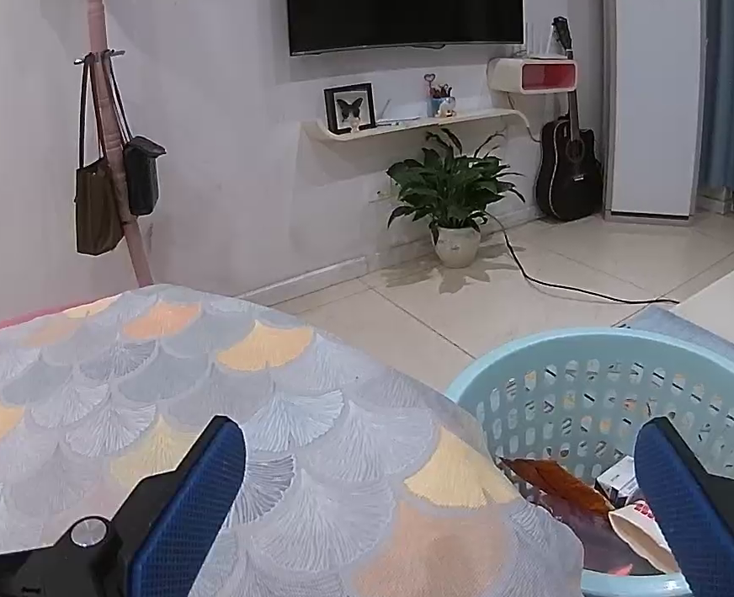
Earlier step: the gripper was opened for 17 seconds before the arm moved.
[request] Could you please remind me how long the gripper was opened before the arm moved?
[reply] 17 seconds
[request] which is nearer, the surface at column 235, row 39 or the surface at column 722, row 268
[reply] The surface at column 235, row 39.
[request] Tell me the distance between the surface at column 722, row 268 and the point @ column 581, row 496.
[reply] 1.96 metres.
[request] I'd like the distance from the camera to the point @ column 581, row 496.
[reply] 0.39 metres.
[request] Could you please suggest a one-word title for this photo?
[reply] Indoors
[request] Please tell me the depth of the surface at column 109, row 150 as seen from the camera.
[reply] 1.28 metres.
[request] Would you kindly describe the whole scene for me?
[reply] This is an indoor room with pale walls and a tiled floor, seen past two blue gripper fingers. A patterned cover and a light blue plastic basket holding a few items are in the foreground. Behind them are a potted plant, a guitar, a wall shelf, a screen on the wall and two bags hanging from a pinkish stand.
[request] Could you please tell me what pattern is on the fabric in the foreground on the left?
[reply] Overlapping fan-like scallops
